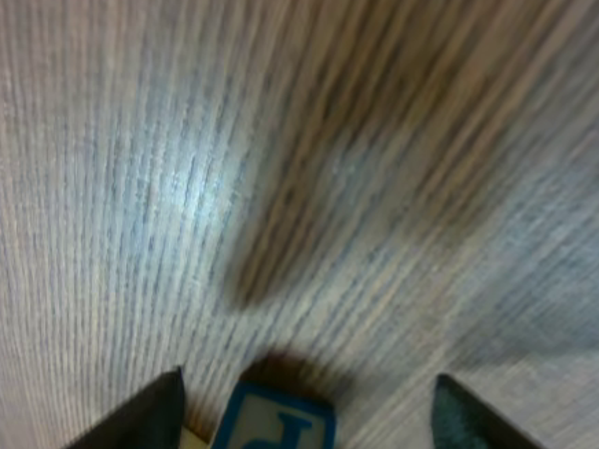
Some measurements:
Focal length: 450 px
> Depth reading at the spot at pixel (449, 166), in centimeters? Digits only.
7.2
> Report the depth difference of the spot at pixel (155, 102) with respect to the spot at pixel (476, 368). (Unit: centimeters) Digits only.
-2.1
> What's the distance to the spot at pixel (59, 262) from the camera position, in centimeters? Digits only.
10.9
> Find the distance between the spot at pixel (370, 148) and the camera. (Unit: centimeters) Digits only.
7.4
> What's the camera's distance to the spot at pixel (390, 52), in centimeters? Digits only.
6.4
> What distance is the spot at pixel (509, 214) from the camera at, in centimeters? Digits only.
7.5
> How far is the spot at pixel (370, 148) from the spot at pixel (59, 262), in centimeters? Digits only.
8.2
